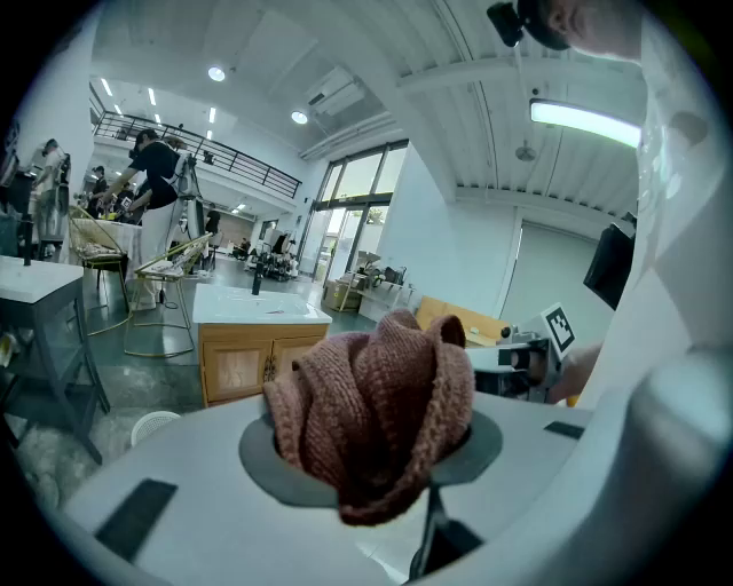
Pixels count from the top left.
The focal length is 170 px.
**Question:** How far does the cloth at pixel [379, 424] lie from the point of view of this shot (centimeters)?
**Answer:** 7.0 centimeters

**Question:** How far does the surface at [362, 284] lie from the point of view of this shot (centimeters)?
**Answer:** 319.9 centimeters

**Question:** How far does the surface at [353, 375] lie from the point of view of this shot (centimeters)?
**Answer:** 7.8 centimeters

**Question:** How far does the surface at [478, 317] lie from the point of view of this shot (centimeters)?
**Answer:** 213.6 centimeters

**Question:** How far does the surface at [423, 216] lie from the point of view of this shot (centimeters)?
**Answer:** 283.1 centimeters

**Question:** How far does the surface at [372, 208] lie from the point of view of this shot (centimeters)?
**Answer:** 396.7 centimeters

